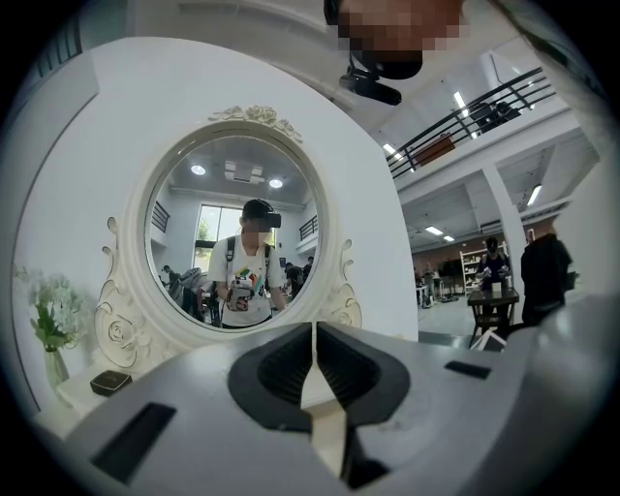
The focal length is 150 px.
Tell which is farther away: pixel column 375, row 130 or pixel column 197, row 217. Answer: pixel column 375, row 130
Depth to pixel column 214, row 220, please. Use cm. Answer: 31.3 centimeters
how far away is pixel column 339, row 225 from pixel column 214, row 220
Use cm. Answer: 33.5 centimeters
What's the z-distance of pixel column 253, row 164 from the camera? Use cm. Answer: 39.5 centimeters
